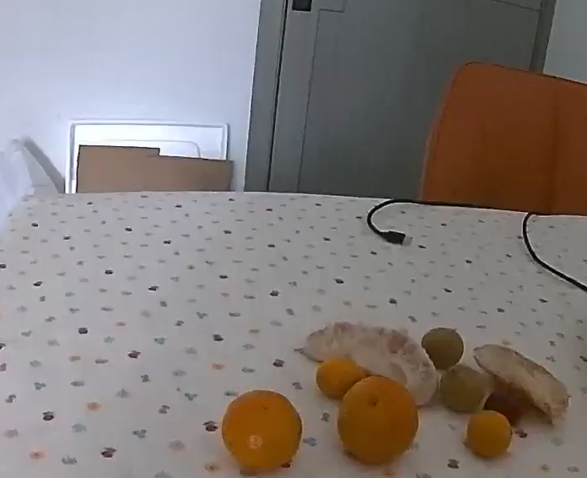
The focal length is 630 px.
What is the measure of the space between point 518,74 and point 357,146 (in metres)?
0.99

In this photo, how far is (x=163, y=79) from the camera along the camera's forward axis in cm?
175.1

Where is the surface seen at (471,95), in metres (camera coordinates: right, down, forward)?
(0.250, -0.210, 0.856)

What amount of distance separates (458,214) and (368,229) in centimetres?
13.4

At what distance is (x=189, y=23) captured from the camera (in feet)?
5.57

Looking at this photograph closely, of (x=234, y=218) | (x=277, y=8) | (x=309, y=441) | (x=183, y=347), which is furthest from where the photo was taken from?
(x=277, y=8)

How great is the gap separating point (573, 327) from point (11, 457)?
41.0cm

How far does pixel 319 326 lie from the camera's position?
424 millimetres

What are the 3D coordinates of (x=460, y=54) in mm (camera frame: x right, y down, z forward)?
(497, -573, 1814)

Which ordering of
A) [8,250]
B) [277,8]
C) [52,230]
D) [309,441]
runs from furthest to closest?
1. [277,8]
2. [52,230]
3. [8,250]
4. [309,441]

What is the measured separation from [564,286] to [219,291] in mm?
308

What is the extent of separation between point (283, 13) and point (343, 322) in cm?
148.1

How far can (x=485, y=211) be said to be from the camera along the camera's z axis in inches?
27.37

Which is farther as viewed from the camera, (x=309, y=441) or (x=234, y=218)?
(x=234, y=218)

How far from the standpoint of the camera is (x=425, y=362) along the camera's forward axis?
0.36 m

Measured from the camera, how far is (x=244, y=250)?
1.734 feet

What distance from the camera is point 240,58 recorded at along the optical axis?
5.779 feet

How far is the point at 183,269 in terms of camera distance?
48.2 cm

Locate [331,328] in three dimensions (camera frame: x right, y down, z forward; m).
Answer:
(0.024, 0.056, 0.394)

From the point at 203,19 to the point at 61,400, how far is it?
5.113ft

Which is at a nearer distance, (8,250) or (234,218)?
(8,250)

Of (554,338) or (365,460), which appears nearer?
(365,460)

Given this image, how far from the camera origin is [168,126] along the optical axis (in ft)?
5.87
